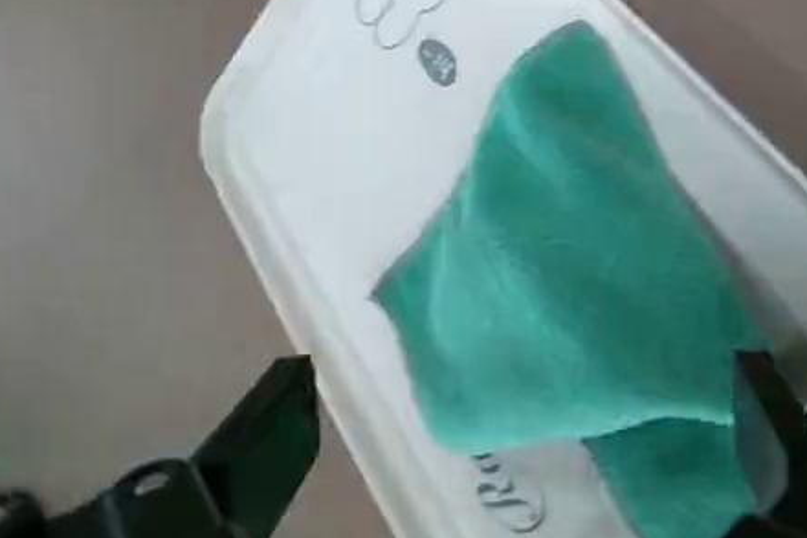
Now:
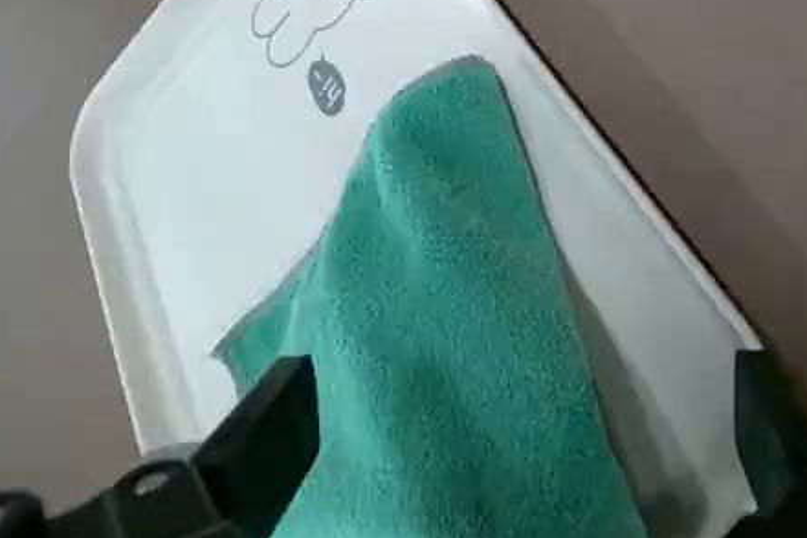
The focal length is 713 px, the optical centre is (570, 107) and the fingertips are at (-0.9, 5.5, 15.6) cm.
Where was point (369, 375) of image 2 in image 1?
[538, 284]
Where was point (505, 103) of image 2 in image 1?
[612, 57]
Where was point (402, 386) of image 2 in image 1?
[570, 289]
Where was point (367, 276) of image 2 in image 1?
[522, 208]
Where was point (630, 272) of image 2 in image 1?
[730, 180]
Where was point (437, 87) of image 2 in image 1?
[555, 49]
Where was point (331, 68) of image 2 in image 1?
[439, 45]
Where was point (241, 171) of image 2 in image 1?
[366, 143]
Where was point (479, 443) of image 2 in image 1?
[641, 323]
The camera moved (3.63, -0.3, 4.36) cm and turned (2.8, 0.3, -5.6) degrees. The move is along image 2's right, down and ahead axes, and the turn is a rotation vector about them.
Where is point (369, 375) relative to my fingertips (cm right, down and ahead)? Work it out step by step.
Same point in image 1: (538, 284)
Lens distortion: small
With the camera's turn undone = (538, 284) rotated by (-2.8, -0.3, 5.6) degrees = (515, 317)
Parallax in x = 515 − 369 = 146 px
Pixels from centre = 515 − 570 = -55 px
Depth = (focal length × move right − pixels from centre × move ahead) ÷ parallax = (713 × 3.63 − (-55) × 4.36) ÷ 146 = (2588.19 − (-239.8)) ÷ 146 = 2827.99 ÷ 146 = 19.4 cm
Right of the camera = (x − centre x) × depth ÷ focal length = (369 − 570) × 19.4 ÷ 713 = -5.5 cm
Down from the camera = (y − centre y) × depth ÷ focal length = (375 − 107) × 19.4 ÷ 713 = 7.3 cm
From the fingertips = (right, down, depth) − fingertips = (-5.5, 7.3, 19.4) − (-0.9, 5.5, 15.6) = (-4.6, 1.8, 3.8) cm
Would the fingertips close on that exact spot? no
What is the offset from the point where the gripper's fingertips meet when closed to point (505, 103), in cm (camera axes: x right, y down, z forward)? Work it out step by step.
Same point in image 1: (612, 57)
Lens distortion: small
With the camera's turn undone = (612, 57) rotated by (-2.8, -0.3, 5.6) degrees = (611, 96)
Parallax in x = 611 − 505 = 106 px
Pixels from centre = 611 − 570 = 41 px
Depth = (focal length × move right − pixels from centre × move ahead) ÷ parallax = (713 × 3.63 − 41 × 4.36) ÷ 106 = (2588.19 − 178.76) ÷ 106 = 2409.43 ÷ 106 = 22.7 cm
Right of the camera = (x − centre x) × depth ÷ focal length = (505 − 570) × 22.7 ÷ 713 = -2.1 cm
Down from the camera = (y − centre y) × depth ÷ focal length = (103 − 107) × 22.7 ÷ 713 = -0.1 cm
From the fingertips = (right, down, depth) − fingertips = (-2.1, -0.1, 22.7) − (-0.9, 5.5, 15.6) = (-1.2, -5.6, 7.1) cm
Would the fingertips close on that exact spot? no
